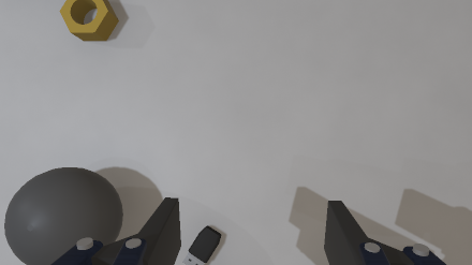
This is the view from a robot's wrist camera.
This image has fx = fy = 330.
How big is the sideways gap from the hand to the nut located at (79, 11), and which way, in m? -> left 0.133 m
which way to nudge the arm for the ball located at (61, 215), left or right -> left
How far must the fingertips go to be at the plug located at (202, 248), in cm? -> approx. 10.3 cm
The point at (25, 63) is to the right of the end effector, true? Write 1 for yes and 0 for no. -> 0
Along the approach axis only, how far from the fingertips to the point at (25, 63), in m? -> approx. 0.137 m
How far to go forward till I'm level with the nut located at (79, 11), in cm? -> approx. 14.1 cm
